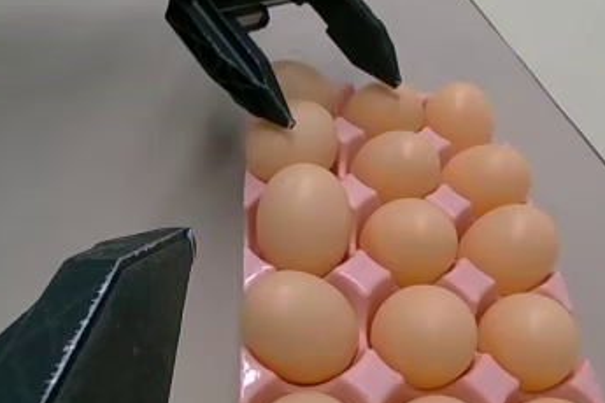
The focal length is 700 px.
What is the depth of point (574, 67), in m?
0.499
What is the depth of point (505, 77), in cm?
46.7
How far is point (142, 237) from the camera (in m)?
0.094
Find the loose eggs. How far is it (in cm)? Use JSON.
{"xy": [409, 323], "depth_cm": 25.5}
